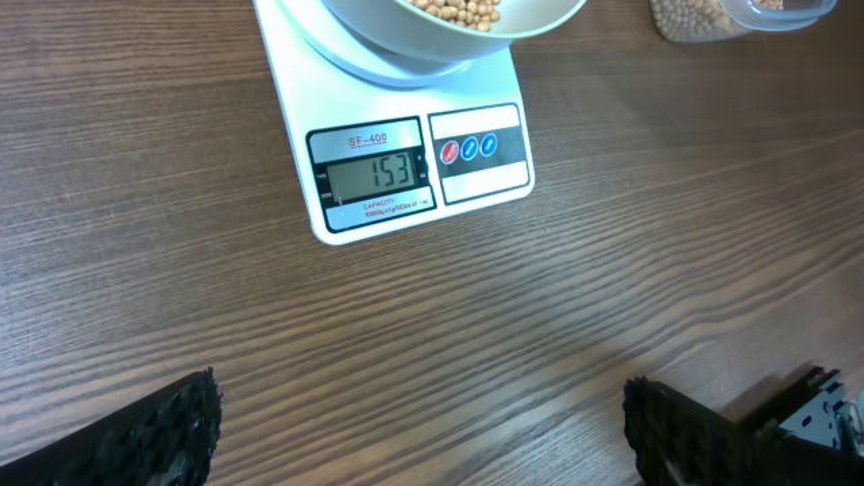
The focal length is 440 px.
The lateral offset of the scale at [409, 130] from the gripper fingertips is 14 millimetres to the left.
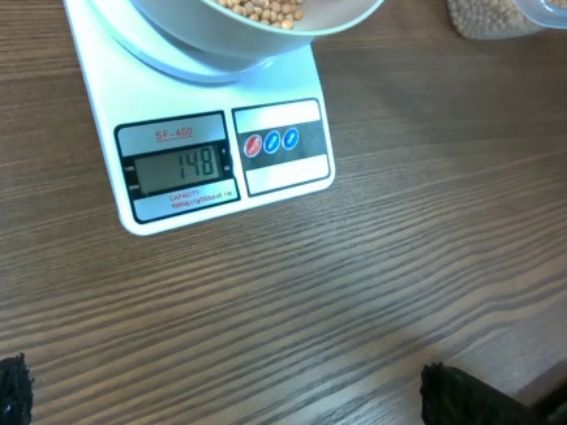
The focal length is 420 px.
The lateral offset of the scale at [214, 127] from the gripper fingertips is 14 millimetres to the left.
